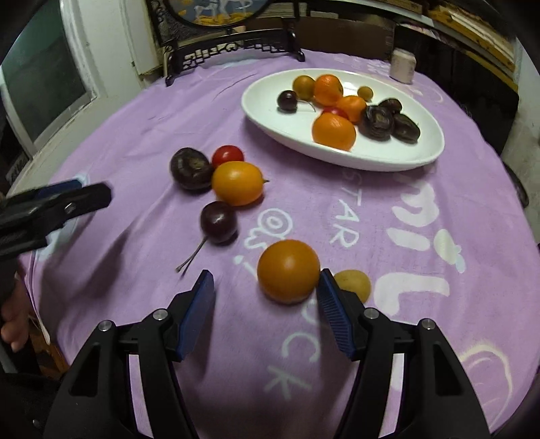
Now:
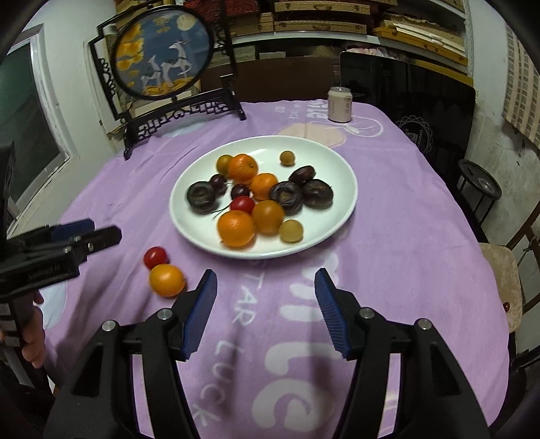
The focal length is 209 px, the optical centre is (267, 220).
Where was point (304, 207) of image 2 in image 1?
[391, 137]
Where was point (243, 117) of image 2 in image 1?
[302, 59]
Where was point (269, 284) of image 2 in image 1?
[369, 202]
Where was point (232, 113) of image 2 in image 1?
[288, 55]
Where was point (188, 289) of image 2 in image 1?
[266, 197]
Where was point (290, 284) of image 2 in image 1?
[391, 206]
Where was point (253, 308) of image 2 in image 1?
[355, 227]
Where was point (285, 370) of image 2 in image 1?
[397, 308]
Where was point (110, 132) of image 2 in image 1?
[142, 73]
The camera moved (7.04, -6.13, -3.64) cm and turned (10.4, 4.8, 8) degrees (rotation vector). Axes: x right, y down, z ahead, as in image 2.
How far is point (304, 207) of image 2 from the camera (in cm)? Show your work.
In image 1: (391, 137)
Lens distortion: too large to triangulate
Estimated depth ≈ 26.5 cm
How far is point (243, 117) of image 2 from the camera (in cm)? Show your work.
In image 1: (302, 59)
Lens distortion: too large to triangulate
Estimated depth ≈ 54.5 cm
